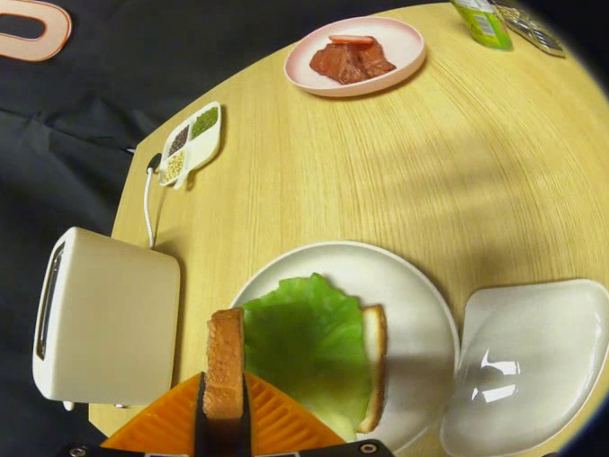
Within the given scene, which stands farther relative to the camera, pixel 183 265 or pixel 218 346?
pixel 183 265

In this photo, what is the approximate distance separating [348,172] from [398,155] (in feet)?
0.174

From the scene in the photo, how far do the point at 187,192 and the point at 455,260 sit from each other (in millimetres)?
383

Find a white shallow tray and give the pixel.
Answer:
[531, 363]

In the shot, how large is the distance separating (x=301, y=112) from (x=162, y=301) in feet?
1.048

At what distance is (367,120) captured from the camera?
293 mm

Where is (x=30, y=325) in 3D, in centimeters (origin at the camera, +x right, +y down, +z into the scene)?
(-81.1, 32.7, 55.5)

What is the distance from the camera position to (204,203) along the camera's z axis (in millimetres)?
391

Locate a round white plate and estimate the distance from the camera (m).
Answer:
(418, 319), 0.181 m

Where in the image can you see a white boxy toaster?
[109, 327]

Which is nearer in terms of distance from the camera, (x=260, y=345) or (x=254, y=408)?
(x=254, y=408)

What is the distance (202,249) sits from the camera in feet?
1.158

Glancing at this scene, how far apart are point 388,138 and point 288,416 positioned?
0.882ft

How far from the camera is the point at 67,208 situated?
30.47 inches

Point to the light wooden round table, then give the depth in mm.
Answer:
(450, 165), 225 mm

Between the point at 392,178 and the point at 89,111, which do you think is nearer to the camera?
the point at 392,178

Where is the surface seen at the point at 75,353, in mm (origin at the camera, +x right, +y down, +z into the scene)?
(-207, 132, 188)

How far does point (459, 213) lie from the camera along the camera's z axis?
208 mm

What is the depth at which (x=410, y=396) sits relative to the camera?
6.37 inches

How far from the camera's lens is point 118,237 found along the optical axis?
541 mm

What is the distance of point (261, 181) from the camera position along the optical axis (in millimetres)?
345
